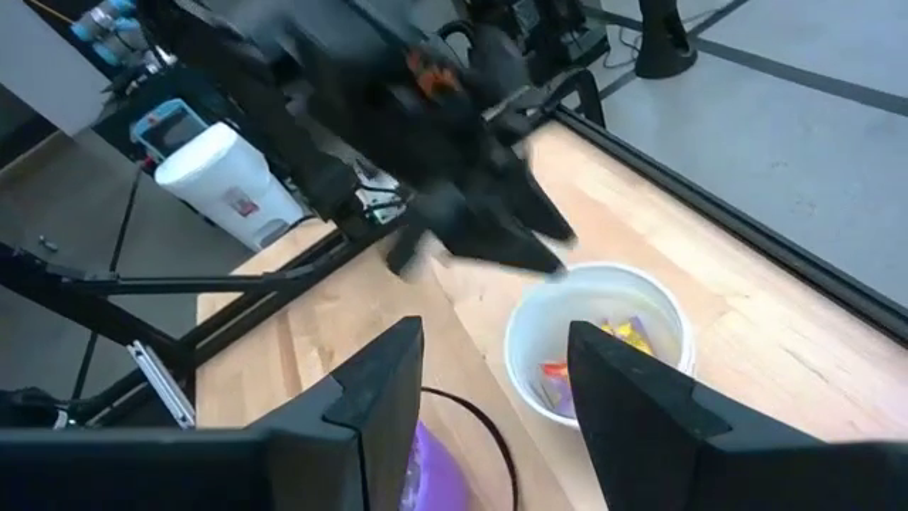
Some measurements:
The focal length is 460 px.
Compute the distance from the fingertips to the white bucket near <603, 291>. ~34.3cm
